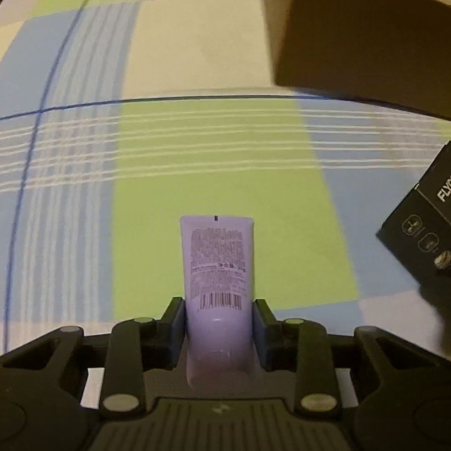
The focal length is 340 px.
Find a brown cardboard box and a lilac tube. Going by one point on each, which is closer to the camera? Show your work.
Brown cardboard box: pixel (409, 59), depth ~ 21.4 cm
Lilac tube: pixel (218, 263), depth ~ 13.4 cm
Compare the depths: 13.4 < 21.4
Answer: lilac tube
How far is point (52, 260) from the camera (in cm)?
20.0
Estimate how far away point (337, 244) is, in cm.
21.9
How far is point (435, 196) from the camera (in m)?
0.161
